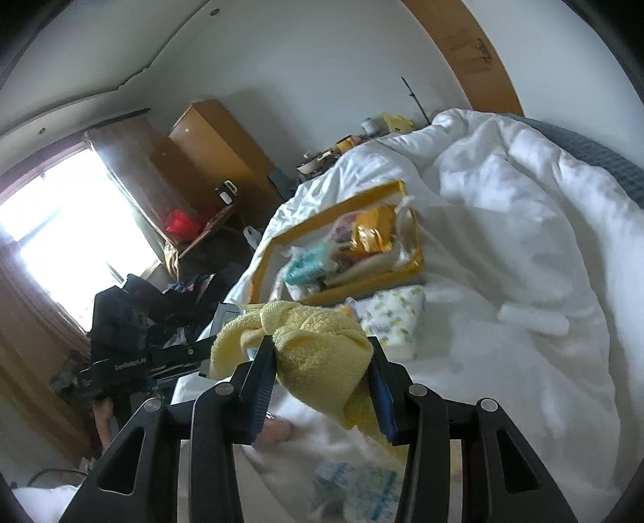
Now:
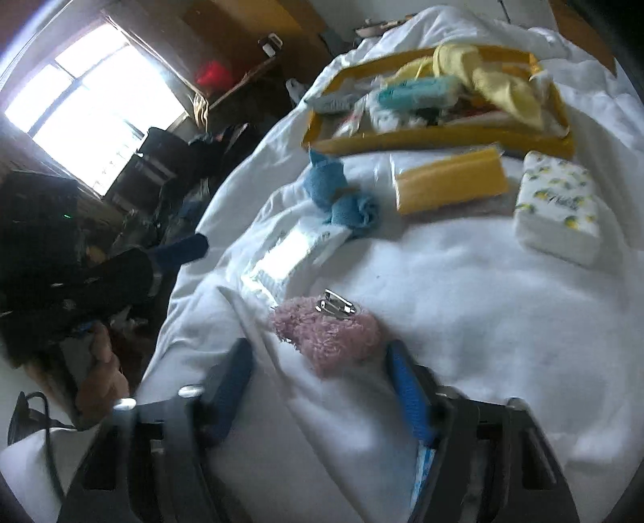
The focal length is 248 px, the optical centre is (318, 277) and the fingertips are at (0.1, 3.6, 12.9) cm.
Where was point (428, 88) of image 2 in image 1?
[311, 265]
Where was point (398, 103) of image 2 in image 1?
[297, 280]
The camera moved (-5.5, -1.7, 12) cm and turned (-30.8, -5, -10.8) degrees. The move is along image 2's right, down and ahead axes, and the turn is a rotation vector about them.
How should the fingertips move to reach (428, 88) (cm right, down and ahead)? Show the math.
In image 1: (311, 265)
Lens distortion: too large to triangulate
Estimated depth ~ 15.1 cm
Right of the camera ~ 9.5 cm
Down from the camera ~ -16.4 cm
From the fingertips = (right, down, depth) - fingertips = (9.5, -16.4, 15.1) - (0.1, 3.6, 12.9) = (9.4, -20.0, 2.2) cm
Would closing now pinch that exact spot? no
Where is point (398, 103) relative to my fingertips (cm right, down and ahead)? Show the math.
In image 1: (297, 280)
Lens distortion: too large to triangulate
Estimated depth ~ 17.4 cm
Right of the camera ~ 7.2 cm
Down from the camera ~ -15.7 cm
From the fingertips = (right, down, depth) - fingertips = (7.2, -15.7, 17.4) - (0.1, 3.6, 12.9) = (7.1, -19.3, 4.5) cm
Would closing now pinch that exact spot? no
